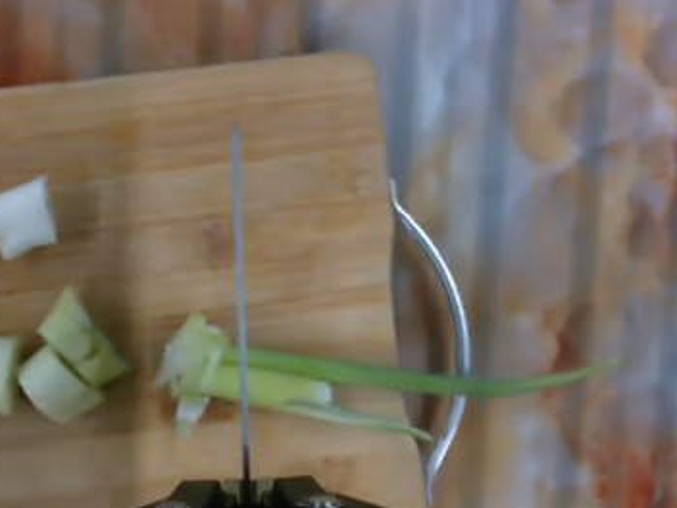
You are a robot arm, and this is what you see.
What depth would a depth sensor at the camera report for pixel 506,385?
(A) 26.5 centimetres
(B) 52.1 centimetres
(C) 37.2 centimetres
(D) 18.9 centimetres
C
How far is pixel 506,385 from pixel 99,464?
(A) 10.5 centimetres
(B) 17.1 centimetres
B
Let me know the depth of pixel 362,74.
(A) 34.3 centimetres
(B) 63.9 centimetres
A
